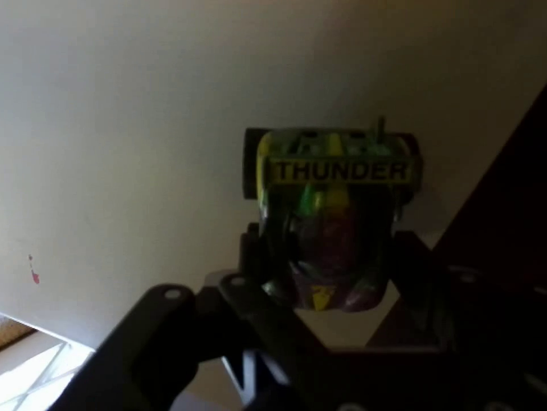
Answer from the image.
So which is further, the toy car seen at (334, 224) or the spot at pixel (300, 88)?

the spot at pixel (300, 88)

So which is further, the spot at pixel (239, 101) or the spot at pixel (96, 322)?

the spot at pixel (96, 322)

So which is further, the spot at pixel (131, 107) or the spot at pixel (45, 305)?

the spot at pixel (45, 305)

depth of the spot at pixel (174, 181)

21.8 cm

The spot at pixel (84, 286) — depth?

24.8 cm

I want to know how far the spot at pixel (300, 88) is from the spot at pixel (96, 322).

19.0 cm

